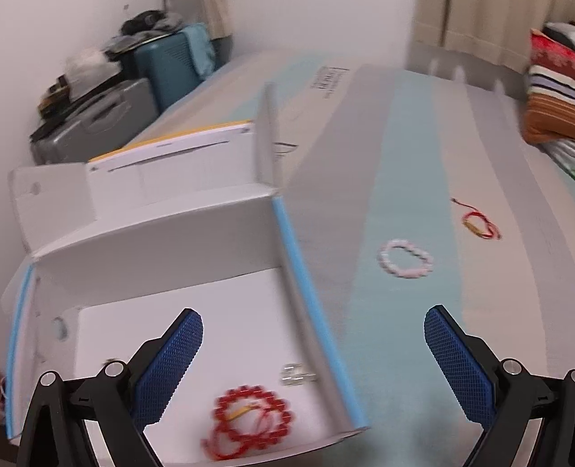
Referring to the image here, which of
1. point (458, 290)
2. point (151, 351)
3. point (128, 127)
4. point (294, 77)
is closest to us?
point (151, 351)

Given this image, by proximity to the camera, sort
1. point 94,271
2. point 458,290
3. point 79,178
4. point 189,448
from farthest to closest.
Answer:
point 79,178
point 458,290
point 94,271
point 189,448

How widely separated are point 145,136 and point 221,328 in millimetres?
572

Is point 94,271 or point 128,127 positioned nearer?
point 94,271

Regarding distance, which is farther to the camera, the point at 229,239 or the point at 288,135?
the point at 288,135

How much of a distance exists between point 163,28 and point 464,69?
4.077ft

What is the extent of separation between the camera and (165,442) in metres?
0.21

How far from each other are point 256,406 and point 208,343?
9.3 centimetres

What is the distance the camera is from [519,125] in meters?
0.67

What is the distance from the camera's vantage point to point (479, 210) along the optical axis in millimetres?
420

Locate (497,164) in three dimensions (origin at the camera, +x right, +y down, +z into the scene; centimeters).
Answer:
(52.3, -17.8, 53.1)

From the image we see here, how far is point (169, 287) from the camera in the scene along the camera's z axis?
1.110 ft

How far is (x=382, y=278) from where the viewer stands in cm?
33.7

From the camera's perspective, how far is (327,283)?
1.114 feet

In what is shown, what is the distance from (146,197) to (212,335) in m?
0.30

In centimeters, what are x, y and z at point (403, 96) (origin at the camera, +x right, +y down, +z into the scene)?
(37.3, -45.9, 77.9)

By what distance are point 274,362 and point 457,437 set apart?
0.22 metres

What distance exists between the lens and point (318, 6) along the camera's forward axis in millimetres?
863

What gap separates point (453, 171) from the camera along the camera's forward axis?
50.9cm

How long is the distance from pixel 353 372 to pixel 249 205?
0.21 m

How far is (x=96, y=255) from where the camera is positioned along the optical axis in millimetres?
269

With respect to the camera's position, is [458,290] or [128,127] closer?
[458,290]

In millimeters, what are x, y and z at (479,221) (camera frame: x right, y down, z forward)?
(332, -23, 399)
